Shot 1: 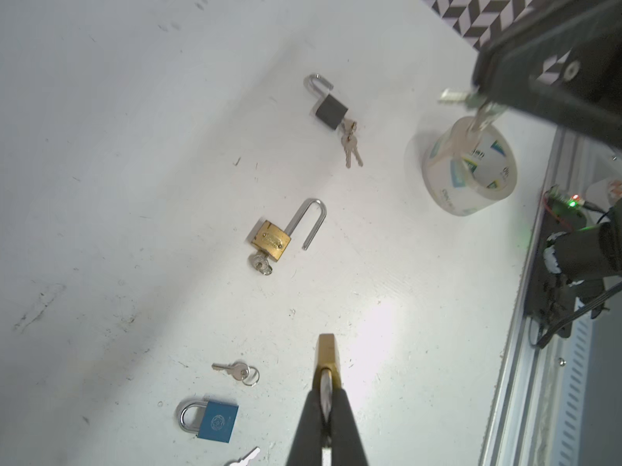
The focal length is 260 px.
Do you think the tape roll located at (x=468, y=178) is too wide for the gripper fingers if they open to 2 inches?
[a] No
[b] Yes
b
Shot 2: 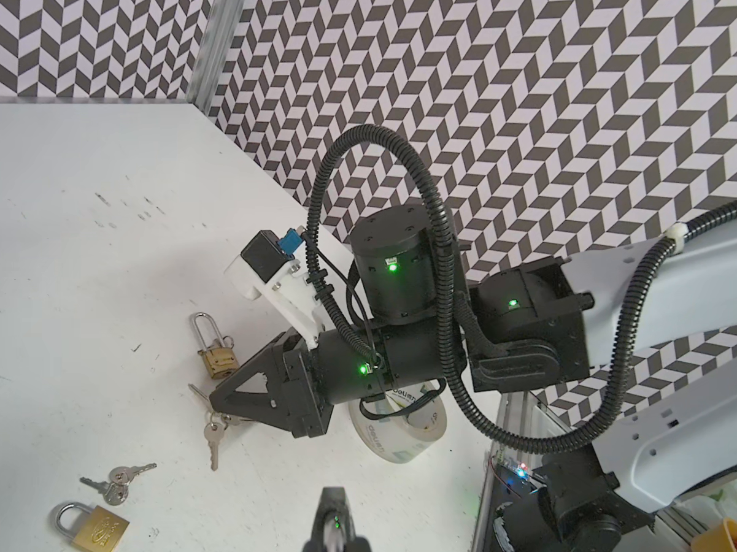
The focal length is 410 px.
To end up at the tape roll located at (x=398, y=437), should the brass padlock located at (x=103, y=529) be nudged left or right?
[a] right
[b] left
a
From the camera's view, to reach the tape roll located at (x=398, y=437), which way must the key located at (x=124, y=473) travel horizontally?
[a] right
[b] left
a
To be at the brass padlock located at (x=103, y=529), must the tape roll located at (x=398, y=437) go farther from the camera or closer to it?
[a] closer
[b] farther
a
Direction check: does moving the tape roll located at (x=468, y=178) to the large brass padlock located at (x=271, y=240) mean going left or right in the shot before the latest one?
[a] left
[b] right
a
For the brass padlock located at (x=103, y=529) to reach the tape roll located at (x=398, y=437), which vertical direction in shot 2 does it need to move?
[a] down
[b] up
b
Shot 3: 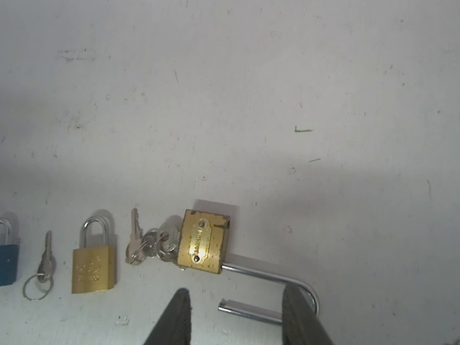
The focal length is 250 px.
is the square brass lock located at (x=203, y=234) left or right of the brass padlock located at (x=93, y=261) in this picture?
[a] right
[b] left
a
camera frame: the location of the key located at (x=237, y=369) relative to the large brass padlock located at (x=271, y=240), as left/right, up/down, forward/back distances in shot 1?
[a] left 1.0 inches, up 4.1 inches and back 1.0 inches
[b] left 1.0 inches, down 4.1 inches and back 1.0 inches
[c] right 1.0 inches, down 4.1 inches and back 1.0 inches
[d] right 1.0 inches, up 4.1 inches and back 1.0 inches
b
